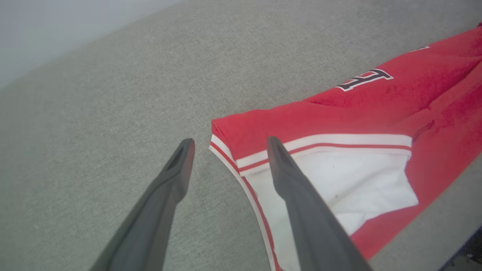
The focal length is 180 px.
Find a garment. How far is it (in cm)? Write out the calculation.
Pixel: (339, 113)
Edges: (344, 82), (398, 232)
Apparent size = sqrt((398 - 344)^2 + (232 - 82)^2) = 159 px
Actual size: about 16.5 cm
Distance from the camera = focal length * actual size / apparent size = 180 * 16.5 / 159 = 18.7 cm
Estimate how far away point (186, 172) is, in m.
0.09
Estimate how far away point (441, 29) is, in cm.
26.1
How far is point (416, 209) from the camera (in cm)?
17.1
